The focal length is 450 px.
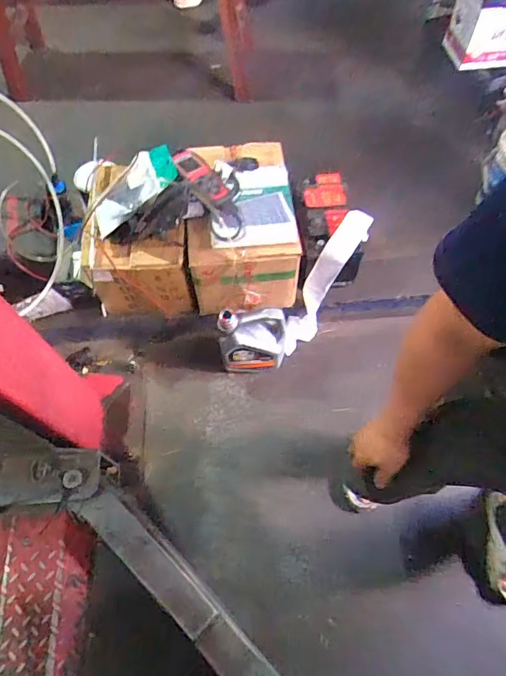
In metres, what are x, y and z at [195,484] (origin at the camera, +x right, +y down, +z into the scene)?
(-0.164, 0.415, 1.287)

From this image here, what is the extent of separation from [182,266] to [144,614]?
35.92 inches

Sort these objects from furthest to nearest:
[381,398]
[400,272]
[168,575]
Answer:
[400,272]
[381,398]
[168,575]

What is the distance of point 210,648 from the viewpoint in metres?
1.026

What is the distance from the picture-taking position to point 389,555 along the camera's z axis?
122.6 centimetres

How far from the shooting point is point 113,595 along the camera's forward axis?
117.4 cm

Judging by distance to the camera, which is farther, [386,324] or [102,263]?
[386,324]

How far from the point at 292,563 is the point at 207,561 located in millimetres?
227

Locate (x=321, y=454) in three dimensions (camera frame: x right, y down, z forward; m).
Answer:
(0.200, 0.339, 1.328)

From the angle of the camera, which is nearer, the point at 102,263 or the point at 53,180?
the point at 102,263

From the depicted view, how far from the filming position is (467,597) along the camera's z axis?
1181 mm

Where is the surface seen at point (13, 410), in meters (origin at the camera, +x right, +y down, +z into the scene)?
(-0.477, 0.144, 0.905)

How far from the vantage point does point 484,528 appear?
1229 millimetres

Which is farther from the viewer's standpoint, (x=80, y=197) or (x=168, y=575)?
(x=80, y=197)

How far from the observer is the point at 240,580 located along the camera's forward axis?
1175 millimetres

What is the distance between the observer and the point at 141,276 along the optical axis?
1.252 meters

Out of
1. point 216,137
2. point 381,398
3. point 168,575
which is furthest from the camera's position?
point 216,137

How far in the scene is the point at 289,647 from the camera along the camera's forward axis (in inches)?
44.57

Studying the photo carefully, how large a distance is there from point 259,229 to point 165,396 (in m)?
0.591

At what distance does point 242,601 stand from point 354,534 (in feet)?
1.120

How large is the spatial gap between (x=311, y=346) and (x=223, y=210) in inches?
22.74

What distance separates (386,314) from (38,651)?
135.0 centimetres

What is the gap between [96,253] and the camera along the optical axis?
1.225 metres
